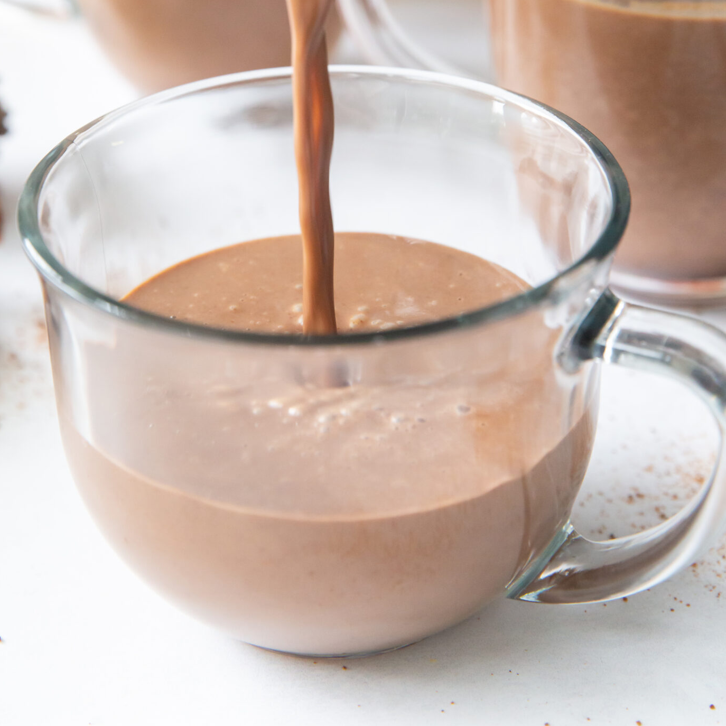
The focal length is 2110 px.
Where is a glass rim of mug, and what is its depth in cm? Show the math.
Pixel: (322, 340)
Opposite edges: (22, 233), (626, 202)
Apparent span = sqrt((626 - 22)^2 + (233 - 202)^2) = 605 px
Real span: about 10.8 cm
Depth = focal length * real span / apparent span = 2110 * 10.8 / 605 = 37.7 cm
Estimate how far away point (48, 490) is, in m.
0.439
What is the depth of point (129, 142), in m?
0.433
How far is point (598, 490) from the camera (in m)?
0.435
